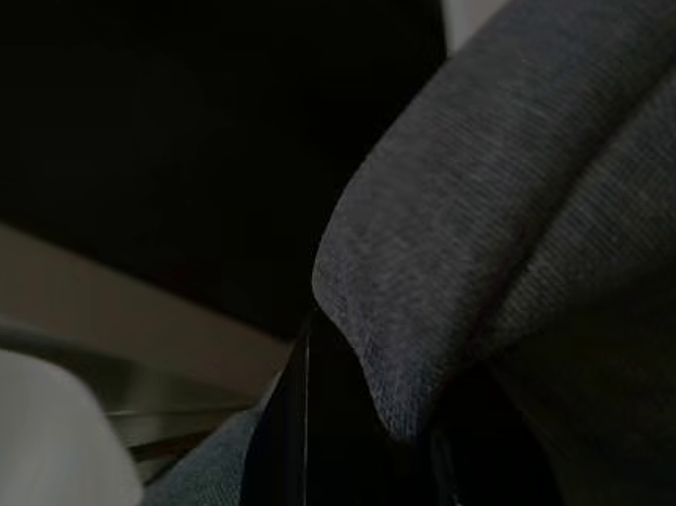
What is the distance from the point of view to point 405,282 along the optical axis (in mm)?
74

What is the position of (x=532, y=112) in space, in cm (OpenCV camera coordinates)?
(2.1, -1.5, 6.9)

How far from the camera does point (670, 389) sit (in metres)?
0.097

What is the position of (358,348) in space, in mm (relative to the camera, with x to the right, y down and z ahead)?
(2, 12, 78)

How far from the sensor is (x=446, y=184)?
0.238 ft

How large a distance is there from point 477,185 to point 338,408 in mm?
30

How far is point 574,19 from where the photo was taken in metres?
0.071

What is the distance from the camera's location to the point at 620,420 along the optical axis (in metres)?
0.097

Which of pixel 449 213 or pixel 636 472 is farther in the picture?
pixel 636 472

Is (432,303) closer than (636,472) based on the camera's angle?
Yes

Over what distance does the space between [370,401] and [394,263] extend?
1.6cm

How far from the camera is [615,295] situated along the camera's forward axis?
0.264ft

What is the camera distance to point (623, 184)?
2.68 inches

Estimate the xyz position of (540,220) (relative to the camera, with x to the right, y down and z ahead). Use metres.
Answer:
(0.021, -0.004, 0.068)

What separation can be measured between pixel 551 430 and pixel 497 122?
46 millimetres

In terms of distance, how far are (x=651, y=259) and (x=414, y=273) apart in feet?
0.091

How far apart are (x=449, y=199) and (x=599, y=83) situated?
0.020m

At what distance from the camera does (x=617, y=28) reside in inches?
2.69

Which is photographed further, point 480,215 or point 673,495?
point 673,495

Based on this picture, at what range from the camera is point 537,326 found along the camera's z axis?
2.94 inches
